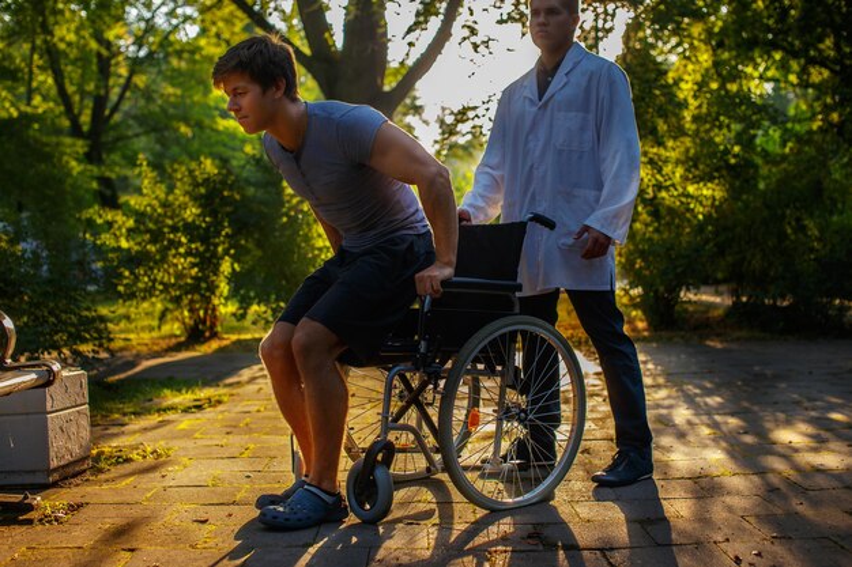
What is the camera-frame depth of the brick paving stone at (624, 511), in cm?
374.4
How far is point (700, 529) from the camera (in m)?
3.443
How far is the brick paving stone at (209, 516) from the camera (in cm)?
378.9
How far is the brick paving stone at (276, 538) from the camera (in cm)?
345.9
